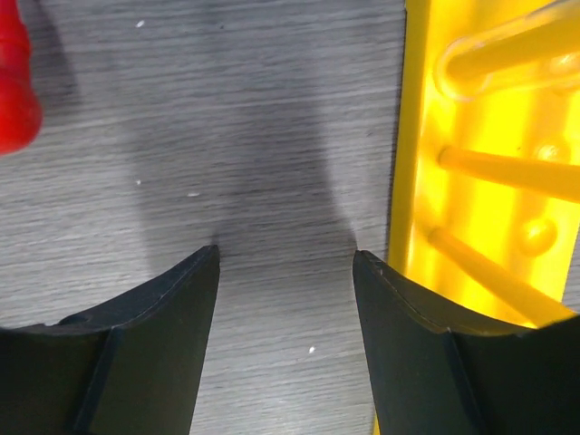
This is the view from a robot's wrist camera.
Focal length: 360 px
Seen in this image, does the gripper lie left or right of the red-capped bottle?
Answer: Right.
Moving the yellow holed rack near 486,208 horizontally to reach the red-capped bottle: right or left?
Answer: Left.
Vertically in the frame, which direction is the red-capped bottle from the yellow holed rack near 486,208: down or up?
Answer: Up.
